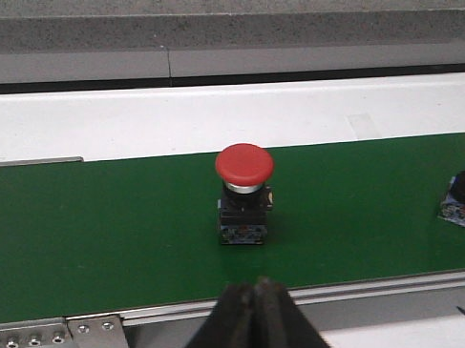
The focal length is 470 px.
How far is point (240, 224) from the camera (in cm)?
33.5
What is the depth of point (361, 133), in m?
0.556
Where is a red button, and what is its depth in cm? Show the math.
Pixel: (244, 164)
Opposite edges: (215, 164), (273, 164)
Size in pixels = 273 − 215 = 58 px
Physical size ≈ 3.9 cm
Distance = focal length × physical size / size in pixels = 470 × 3.9 / 58 = 31.6 cm
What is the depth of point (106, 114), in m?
0.555
